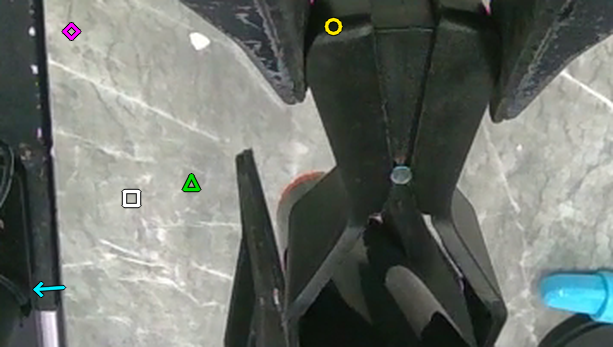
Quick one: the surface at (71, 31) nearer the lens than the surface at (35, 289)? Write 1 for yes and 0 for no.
1
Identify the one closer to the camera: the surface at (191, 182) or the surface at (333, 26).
the surface at (333, 26)
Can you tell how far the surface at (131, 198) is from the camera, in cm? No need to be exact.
about 43 centimeters
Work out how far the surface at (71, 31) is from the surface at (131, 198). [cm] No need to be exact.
about 10 centimeters
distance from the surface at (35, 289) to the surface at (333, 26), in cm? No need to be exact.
about 39 centimeters
